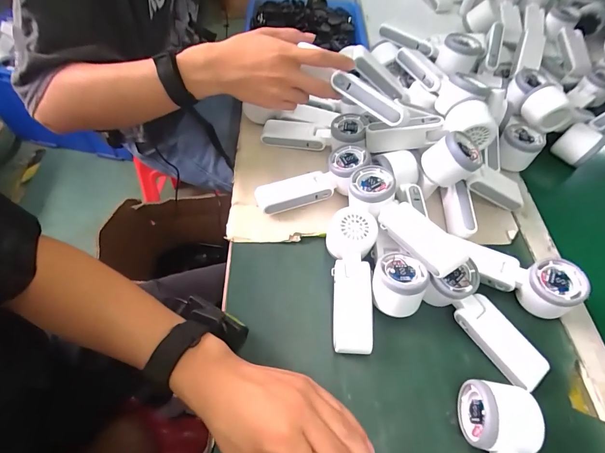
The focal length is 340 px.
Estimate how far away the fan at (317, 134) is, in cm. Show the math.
Opposite edges: (260, 137), (365, 130)
Physical size ≈ 16.6 cm
Size in pixels = √((365 - 260)² + (137 - 130)²) = 105 px
Depth = focal length × physical size / size in pixels = 340 × 16.6 / 105 = 53.8 cm
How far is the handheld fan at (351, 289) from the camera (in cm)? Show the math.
Opposite edges: (351, 206), (351, 353)
Physical size ≈ 17.6 cm
Size in pixels = 353 - 206 = 147 px
Depth = focal length × physical size / size in pixels = 340 × 17.6 / 147 = 40.7 cm
